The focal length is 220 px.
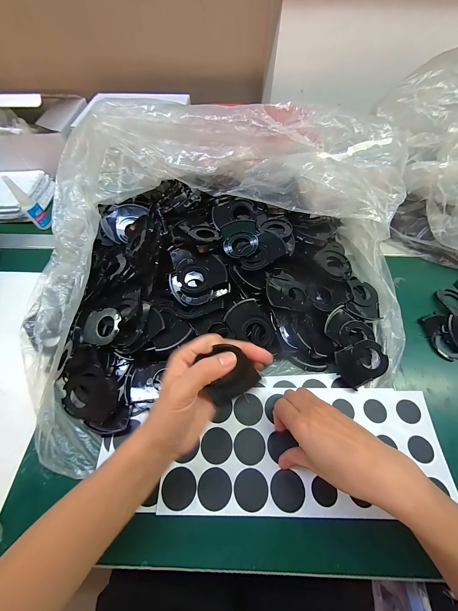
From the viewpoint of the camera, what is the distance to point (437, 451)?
27.8 cm

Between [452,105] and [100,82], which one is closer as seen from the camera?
[452,105]

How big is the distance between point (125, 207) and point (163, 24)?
1656 millimetres

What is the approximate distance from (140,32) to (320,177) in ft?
5.65

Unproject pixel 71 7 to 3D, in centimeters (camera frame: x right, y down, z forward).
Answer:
(-72.6, -137.8, 103.2)

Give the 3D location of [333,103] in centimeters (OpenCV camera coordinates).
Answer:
(40.1, -77.8, 86.0)

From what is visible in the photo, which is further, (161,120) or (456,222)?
(456,222)

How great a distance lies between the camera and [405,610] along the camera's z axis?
405mm

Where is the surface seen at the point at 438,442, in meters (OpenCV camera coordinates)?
(0.266, 0.173, 0.283)

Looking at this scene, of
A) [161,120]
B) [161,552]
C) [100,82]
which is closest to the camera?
[161,552]

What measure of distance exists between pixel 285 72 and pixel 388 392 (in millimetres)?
1079

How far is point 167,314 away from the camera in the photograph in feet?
1.12

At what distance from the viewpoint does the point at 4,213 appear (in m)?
0.51

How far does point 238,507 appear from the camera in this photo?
0.840ft

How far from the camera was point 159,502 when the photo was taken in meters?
0.26

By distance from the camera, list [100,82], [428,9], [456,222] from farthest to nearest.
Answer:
[100,82]
[428,9]
[456,222]

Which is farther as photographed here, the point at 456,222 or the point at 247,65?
the point at 247,65

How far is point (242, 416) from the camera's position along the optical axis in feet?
1.00

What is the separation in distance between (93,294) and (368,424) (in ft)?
1.44

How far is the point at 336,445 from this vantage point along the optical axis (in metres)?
0.21

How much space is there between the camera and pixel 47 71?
1.10m

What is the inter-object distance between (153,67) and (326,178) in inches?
69.82

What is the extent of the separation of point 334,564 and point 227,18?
2.31 meters
